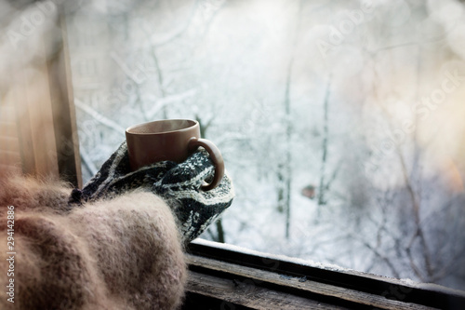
What gripper opening do I need for the mug handle, in cm? Return JSON.
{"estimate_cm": 3.5}

In the real world, how long is the mug handle, in cm? Return JSON.
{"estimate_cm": 5.6}

Longest side of the ceramic mug located at (170, 145) — how long, in cm? Return JSON.
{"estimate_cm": 11.5}

If you measured the mug rim with a tape, what would you get along its longest side, in cm? Return JSON.
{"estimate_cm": 9.0}

